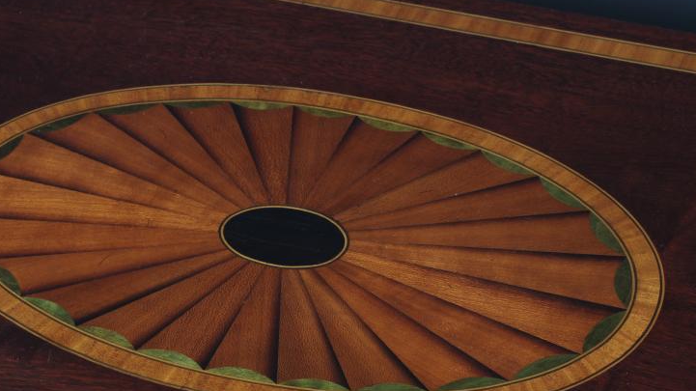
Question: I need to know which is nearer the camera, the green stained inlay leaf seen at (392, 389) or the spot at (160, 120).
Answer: the green stained inlay leaf seen at (392, 389)

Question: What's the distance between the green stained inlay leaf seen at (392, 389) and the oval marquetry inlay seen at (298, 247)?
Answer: 9.5cm

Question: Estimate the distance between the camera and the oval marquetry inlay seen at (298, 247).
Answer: 97.7cm

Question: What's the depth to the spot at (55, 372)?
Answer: 90.4cm

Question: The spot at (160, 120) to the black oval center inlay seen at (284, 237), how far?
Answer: 9.7cm

